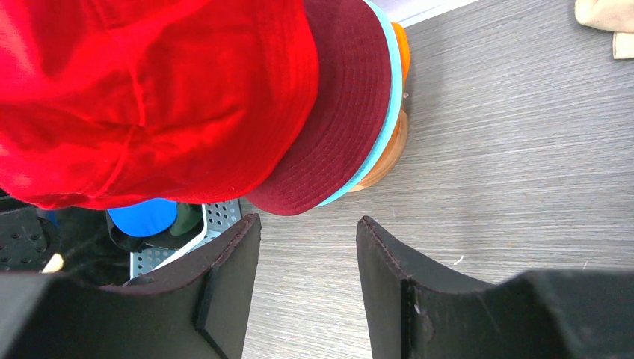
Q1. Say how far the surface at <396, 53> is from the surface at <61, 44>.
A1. 0.260 m.

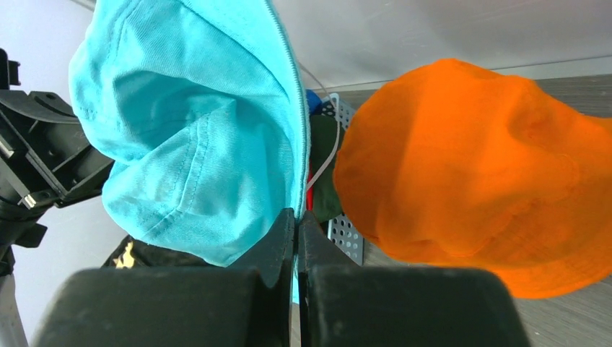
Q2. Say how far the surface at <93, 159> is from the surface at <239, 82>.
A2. 0.175 m.

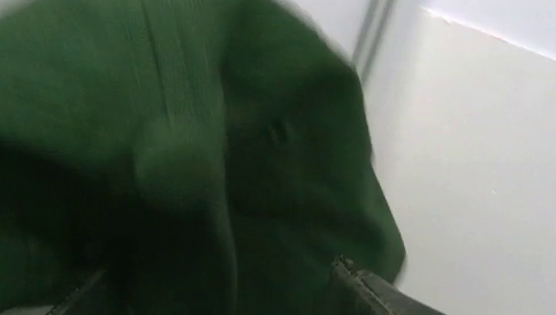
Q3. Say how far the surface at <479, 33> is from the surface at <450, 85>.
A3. 0.062 m.

